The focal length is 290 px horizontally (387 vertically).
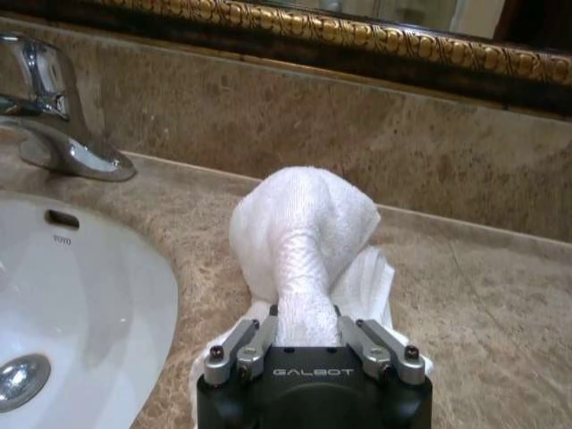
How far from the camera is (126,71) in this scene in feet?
1.35

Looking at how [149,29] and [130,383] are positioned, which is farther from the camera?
[149,29]

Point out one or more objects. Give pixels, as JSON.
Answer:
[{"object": "towel", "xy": [304, 241]}]

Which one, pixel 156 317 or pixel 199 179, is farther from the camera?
pixel 199 179

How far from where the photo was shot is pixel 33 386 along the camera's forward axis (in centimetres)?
32.3

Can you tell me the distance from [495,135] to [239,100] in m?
0.35

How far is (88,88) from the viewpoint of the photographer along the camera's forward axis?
0.43 meters

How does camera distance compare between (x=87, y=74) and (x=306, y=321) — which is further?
(x=87, y=74)

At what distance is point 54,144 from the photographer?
14.24 inches

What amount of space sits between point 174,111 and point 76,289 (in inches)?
8.52

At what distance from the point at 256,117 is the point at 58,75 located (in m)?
0.23

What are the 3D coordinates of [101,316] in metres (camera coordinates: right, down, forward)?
(-0.216, 0.084, 0.327)

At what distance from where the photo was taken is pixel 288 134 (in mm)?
409

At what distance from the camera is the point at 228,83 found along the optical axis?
397 mm

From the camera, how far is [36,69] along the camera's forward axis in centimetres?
32.1

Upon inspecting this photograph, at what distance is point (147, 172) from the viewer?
1.345 ft

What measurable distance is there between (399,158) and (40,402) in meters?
0.49

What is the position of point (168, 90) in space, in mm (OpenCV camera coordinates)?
(-175, -137, 412)
